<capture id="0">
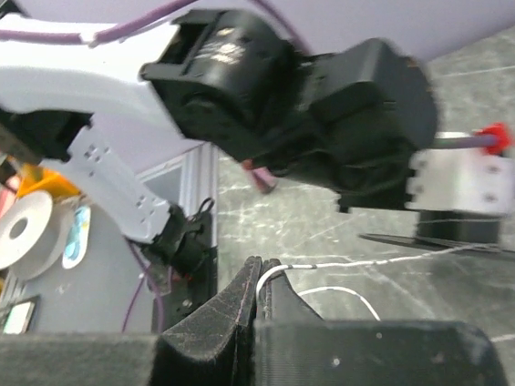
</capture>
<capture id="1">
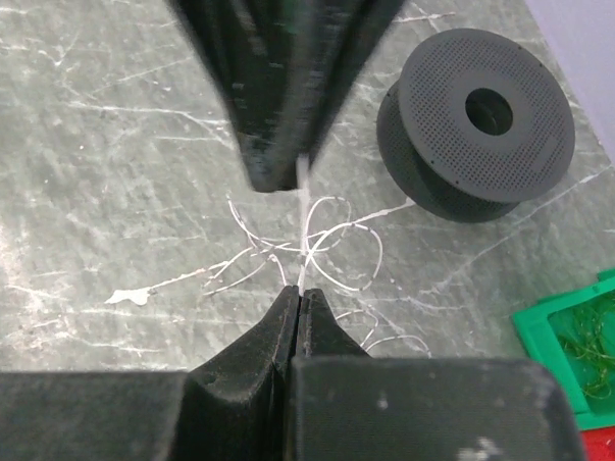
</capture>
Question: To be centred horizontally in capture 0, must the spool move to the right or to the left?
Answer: right

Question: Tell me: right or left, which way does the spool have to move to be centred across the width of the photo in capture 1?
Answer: left

